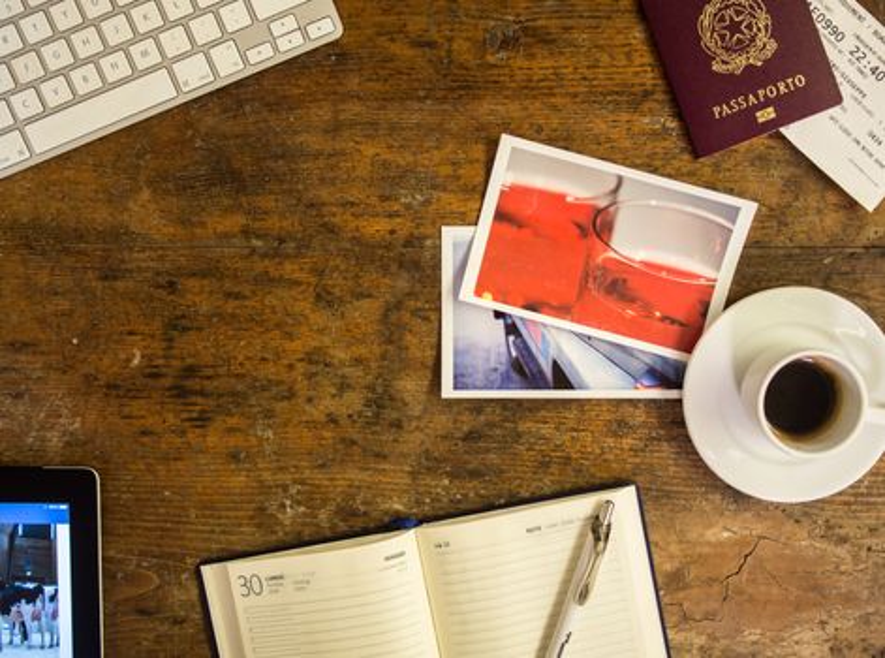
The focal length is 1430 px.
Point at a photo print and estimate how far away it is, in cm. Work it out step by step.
Pixel: (604, 249)
Endpoints: (480, 222), (731, 275)
Size in pixels = sqrt((731 - 480)**2 + (275 - 222)**2) = 257 px
True size ~ 15.1 cm
Distance from the camera = focal length * true size / size in pixels = 1430 * 15.1 / 257 = 84.0 cm
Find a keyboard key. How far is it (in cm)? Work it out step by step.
Pixel: (100, 111)
Endpoints: (31, 140), (171, 81)
Size in pixels = sqrt((171 - 31)**2 + (140 - 81)**2) = 152 px
True size ~ 8.8 cm
Distance from the camera = focal length * true size / size in pixels = 1430 * 8.8 / 152 = 82.8 cm
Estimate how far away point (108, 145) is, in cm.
83.9
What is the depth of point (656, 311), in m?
0.841
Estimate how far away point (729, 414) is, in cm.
82.2
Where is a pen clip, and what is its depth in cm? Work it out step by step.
Pixel: (598, 549)
Endpoints: (581, 604), (609, 501)
Size in pixels = sqrt((609 - 581)**2 + (604 - 501)**2) = 107 px
True size ~ 6.3 cm
Distance from the camera = focal length * true size / size in pixels = 1430 * 6.3 / 107 = 84.2 cm
